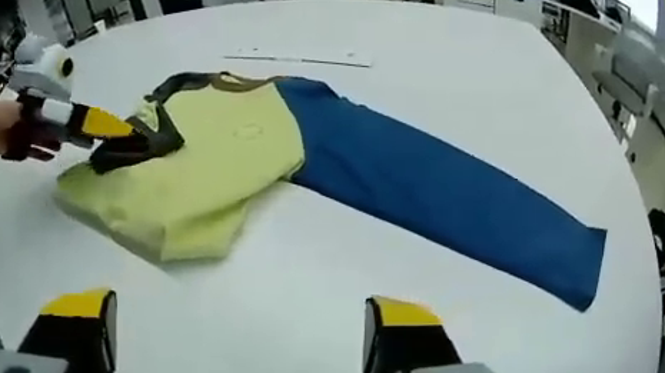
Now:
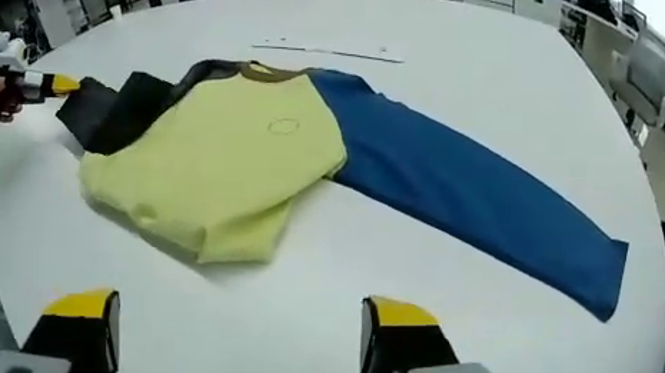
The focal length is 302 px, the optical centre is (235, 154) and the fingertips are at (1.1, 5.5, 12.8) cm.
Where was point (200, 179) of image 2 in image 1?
[166, 183]
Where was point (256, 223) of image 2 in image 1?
[214, 222]
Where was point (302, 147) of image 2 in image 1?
[264, 151]
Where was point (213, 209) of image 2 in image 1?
[175, 209]
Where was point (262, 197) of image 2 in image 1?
[221, 198]
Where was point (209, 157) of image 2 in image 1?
[176, 164]
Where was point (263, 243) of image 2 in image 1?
[220, 241]
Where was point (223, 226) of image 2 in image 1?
[182, 225]
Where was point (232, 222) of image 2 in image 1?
[191, 221]
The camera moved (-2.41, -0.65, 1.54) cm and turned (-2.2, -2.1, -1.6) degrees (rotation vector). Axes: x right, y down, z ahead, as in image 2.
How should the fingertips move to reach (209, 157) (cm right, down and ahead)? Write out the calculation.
In image 1: (176, 164)
Lens distortion: small
Corrected for the turn = (176, 164) rotated by (2.2, 2.1, 1.6) degrees = (187, 151)
Disparity in x = 187 − 209 = -22 px
Pixels from centre = 187 − 235 = -48 px
Depth = (focal length × move right − pixels from centre × move ahead) / disparity = (302 × (-2.41) − (-48) × 1.54) / (-22) = (-727.82 − (-73.92)) / (-22) = -653.9 / (-22) = 29.7 cm
Right of the camera = (x − centre x) × depth / focal length = (209 − 235) × 29.7 / 302 = -2.6 cm
Down from the camera = (y − centre y) × depth / focal length = (157 − 154) × 29.7 / 302 = 0.3 cm
From the fingertips = (right, down, depth) − fingertips = (-2.6, 0.3, 29.7) − (1.1, 5.5, 12.8) = (-3.7, -5.2, 16.9) cm
Would closing now pinch that exact spot? no
